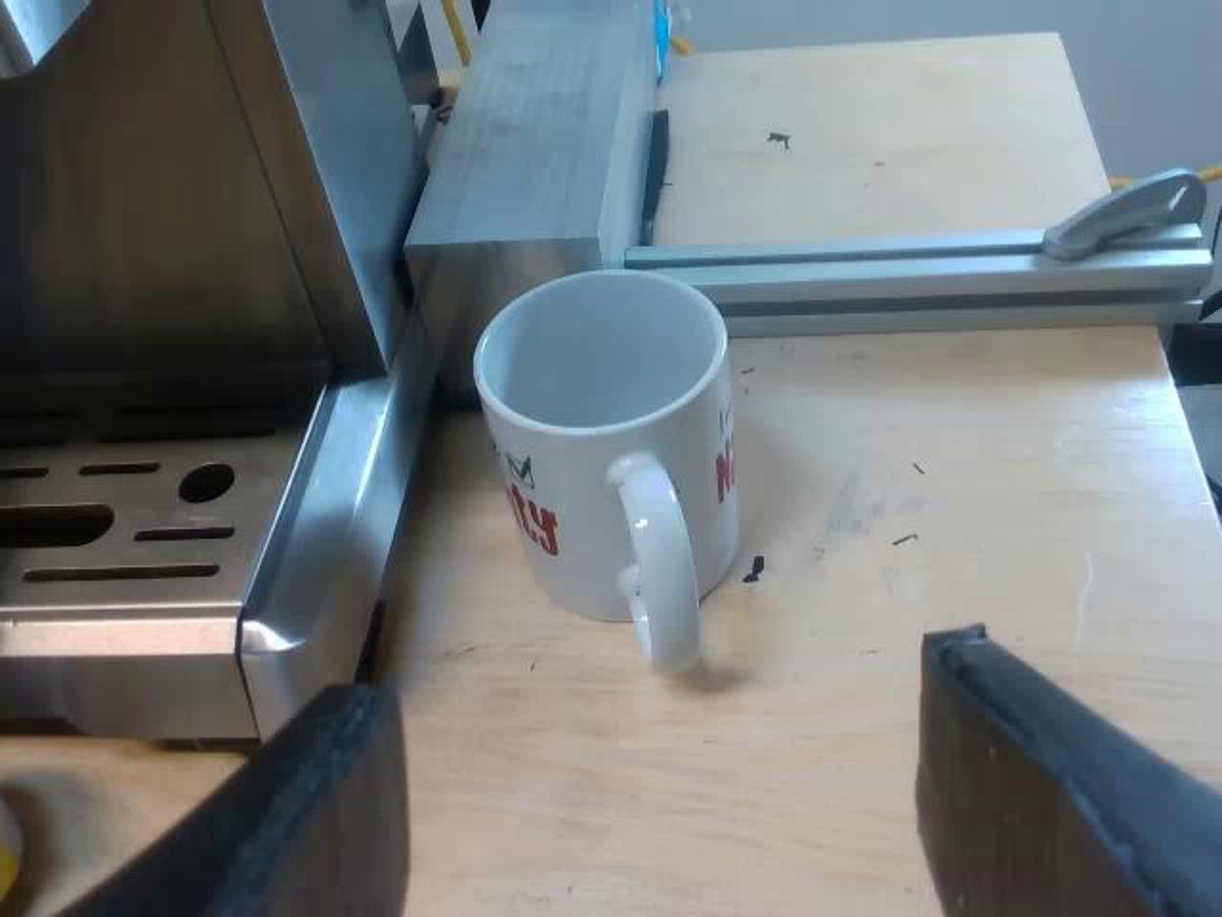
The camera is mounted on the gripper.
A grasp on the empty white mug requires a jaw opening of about 74 millimeters.
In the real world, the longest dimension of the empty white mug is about 119 millimeters.
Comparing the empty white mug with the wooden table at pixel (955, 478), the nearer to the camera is the empty white mug.
